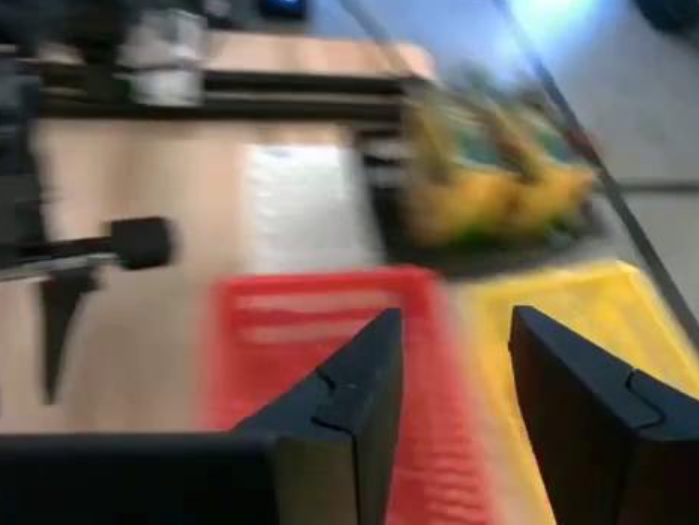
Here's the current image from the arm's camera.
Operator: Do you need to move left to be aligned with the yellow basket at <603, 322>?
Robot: No
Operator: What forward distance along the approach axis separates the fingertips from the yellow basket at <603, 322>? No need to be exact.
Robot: About 18 cm
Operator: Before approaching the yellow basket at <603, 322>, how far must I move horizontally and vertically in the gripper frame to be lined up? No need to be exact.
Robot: 10 cm right / 9 cm down
